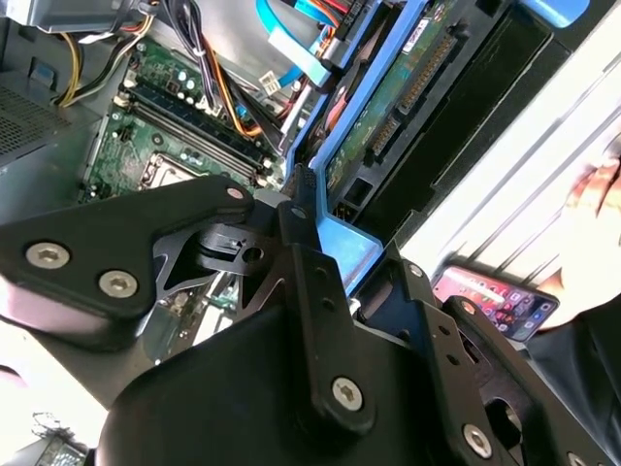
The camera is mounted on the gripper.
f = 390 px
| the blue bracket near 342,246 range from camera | 12.7 cm |
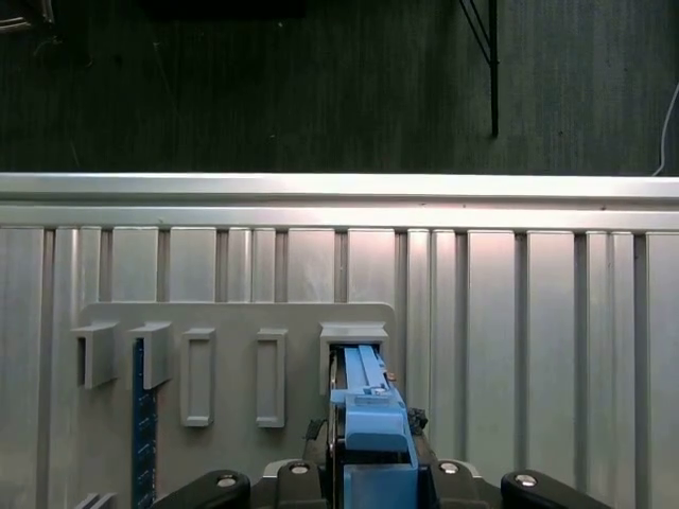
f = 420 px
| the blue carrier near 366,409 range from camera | 12.6 cm |
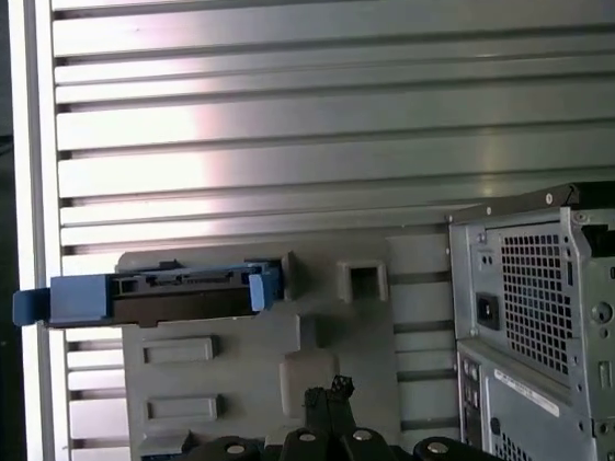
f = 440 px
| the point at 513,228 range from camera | 27.1 cm |
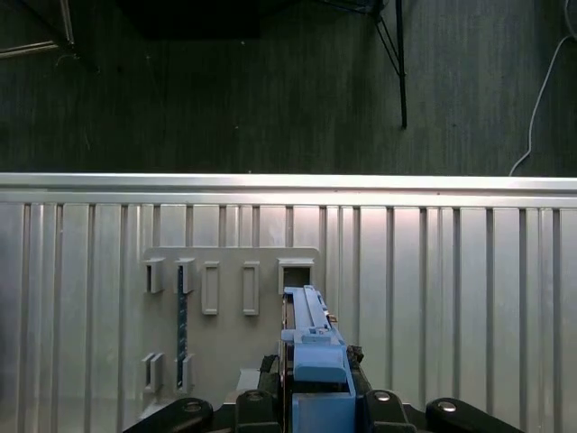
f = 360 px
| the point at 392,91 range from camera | 124.8 cm |
